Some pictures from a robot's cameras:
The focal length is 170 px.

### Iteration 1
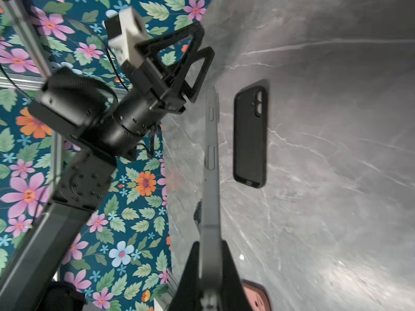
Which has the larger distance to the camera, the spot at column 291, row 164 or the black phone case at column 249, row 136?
the black phone case at column 249, row 136
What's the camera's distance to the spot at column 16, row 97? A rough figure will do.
25 inches
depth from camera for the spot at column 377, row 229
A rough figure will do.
6 inches

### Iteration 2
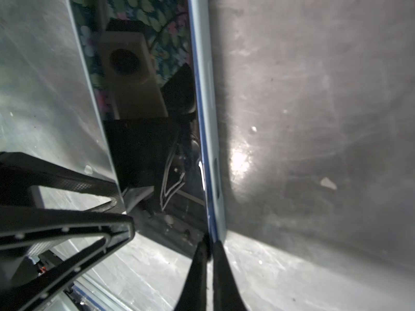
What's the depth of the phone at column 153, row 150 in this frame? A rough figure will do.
4 inches
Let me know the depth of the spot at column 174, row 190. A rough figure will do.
4 inches
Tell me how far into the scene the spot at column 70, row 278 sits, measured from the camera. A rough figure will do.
4 inches
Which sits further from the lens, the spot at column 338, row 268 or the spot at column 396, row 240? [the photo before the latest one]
the spot at column 338, row 268
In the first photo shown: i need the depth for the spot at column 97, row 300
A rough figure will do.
27 inches
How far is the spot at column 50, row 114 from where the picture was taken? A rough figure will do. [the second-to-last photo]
8 inches
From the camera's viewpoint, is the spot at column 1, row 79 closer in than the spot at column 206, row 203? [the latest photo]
no
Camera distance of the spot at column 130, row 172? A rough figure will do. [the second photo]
4 inches
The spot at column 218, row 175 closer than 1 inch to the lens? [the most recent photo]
no
